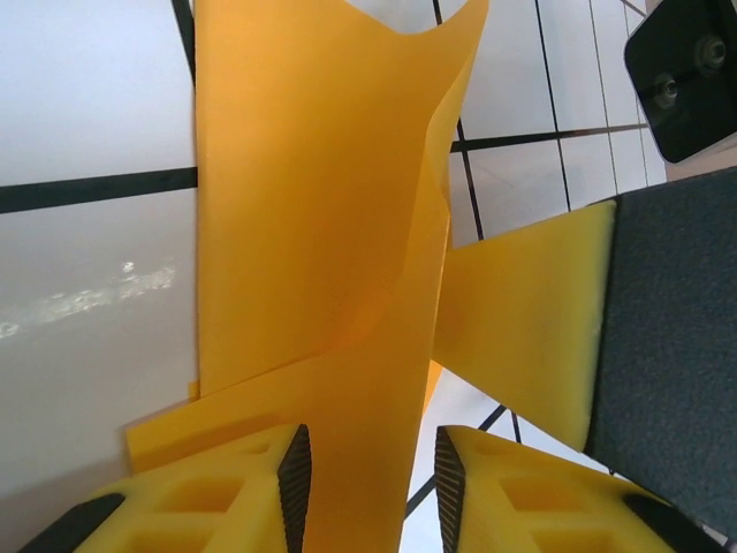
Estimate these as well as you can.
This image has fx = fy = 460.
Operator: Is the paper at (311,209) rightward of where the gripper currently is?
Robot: No
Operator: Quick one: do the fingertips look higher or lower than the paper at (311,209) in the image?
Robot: Lower
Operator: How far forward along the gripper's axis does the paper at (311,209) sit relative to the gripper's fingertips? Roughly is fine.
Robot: 0.04 meters
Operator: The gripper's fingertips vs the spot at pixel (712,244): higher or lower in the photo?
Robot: Lower
